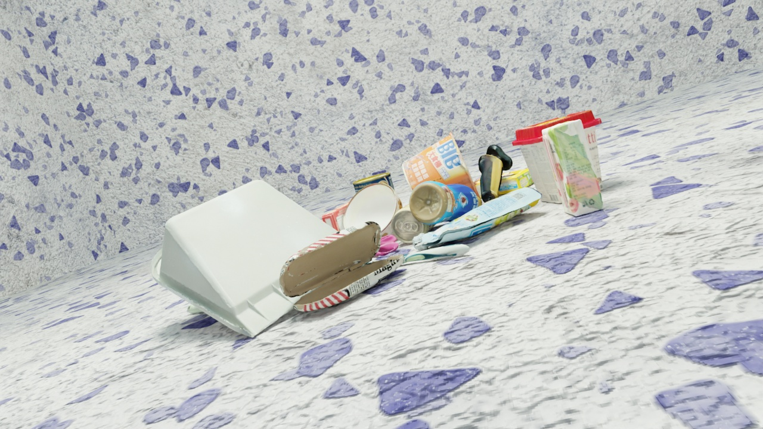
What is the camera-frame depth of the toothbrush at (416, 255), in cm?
73.7
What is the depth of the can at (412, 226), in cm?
91.3
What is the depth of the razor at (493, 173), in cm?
105.0
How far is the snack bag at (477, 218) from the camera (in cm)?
79.7
